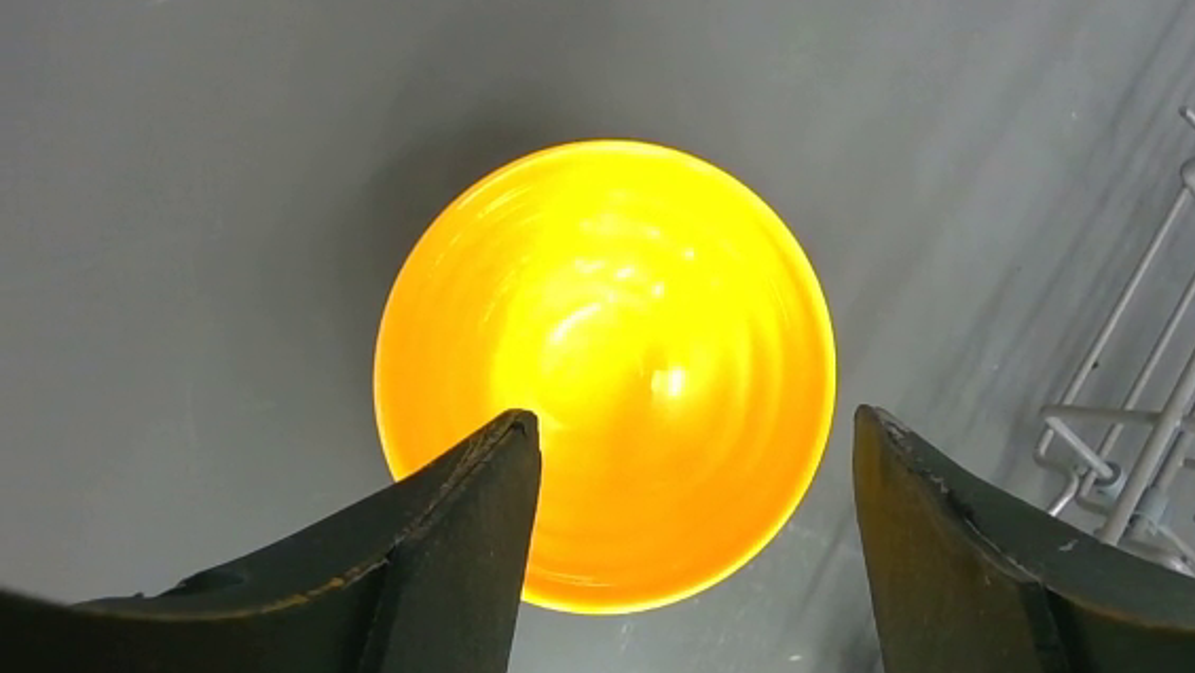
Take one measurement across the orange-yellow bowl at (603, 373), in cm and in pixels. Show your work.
True span ≈ 12.3 cm
Edges: (442, 211), (780, 527)
Apparent span = √((780 − 442)² + (527 − 211)²) = 463 px
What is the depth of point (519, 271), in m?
0.23
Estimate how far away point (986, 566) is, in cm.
7.9
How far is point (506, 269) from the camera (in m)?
0.23
